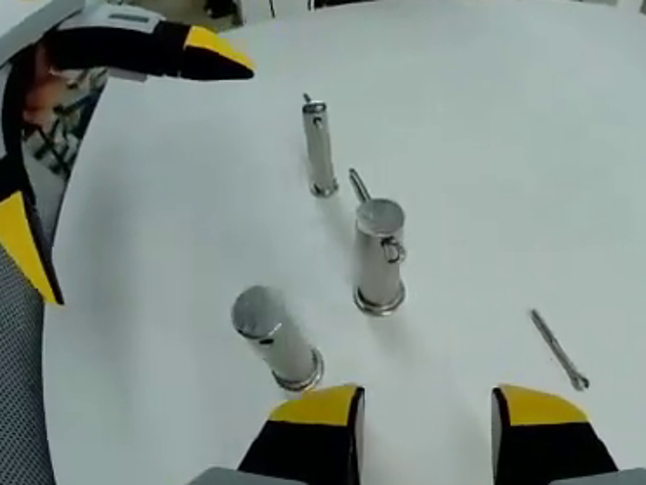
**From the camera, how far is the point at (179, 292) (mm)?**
204 millimeters.

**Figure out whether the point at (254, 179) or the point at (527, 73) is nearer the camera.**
The point at (254, 179).

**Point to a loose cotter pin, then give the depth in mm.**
(558, 350), 150 millimeters

